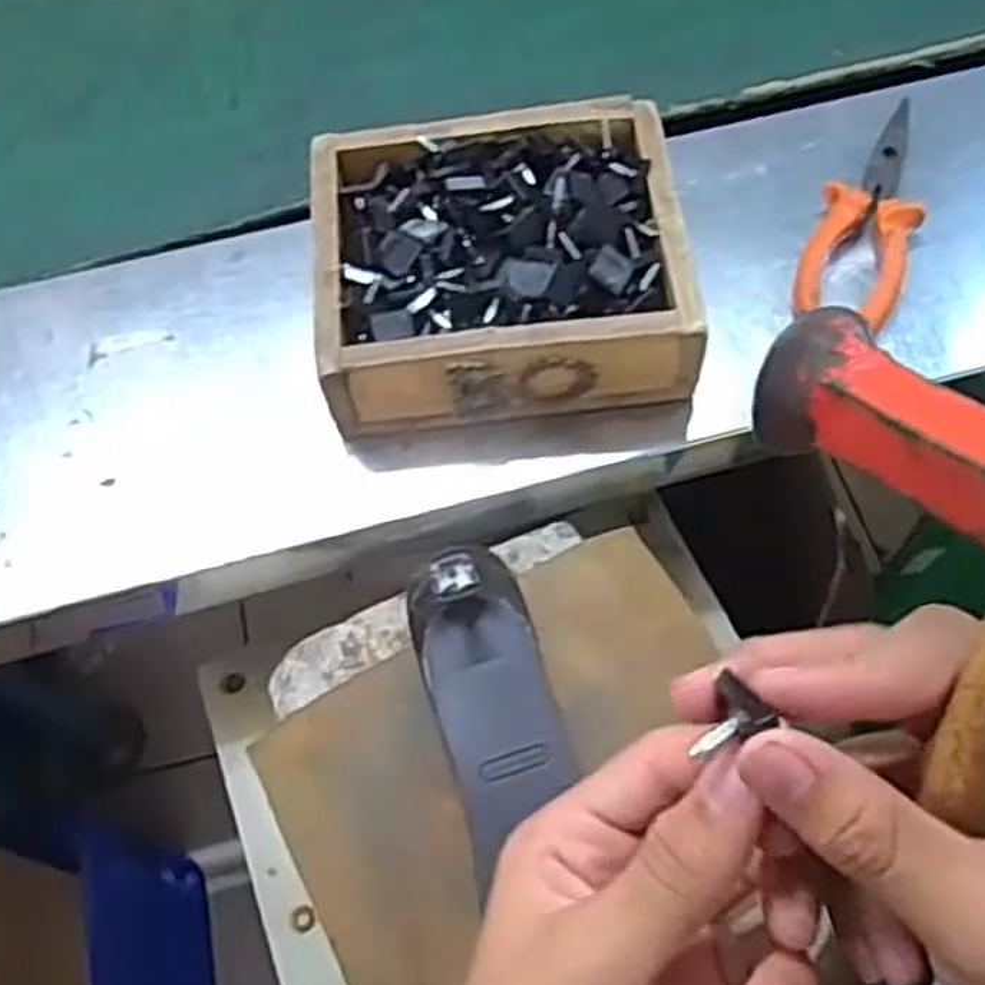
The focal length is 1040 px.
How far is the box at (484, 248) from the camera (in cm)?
53.4
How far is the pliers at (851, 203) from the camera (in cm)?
56.4
